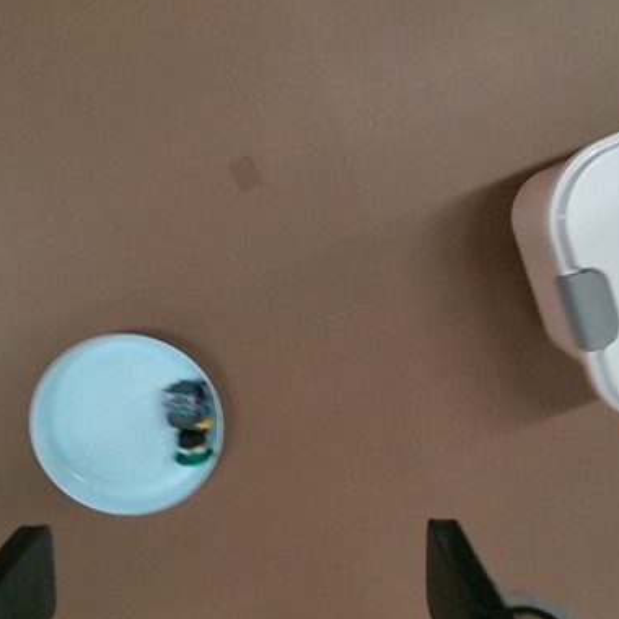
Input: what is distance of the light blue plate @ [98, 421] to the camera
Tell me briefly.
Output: 63.1 cm, roughly.
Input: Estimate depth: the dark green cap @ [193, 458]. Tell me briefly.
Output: The dark green cap @ [193, 458] sits about 61.6 cm away.
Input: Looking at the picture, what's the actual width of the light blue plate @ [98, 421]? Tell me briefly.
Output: About 19.0 cm across.
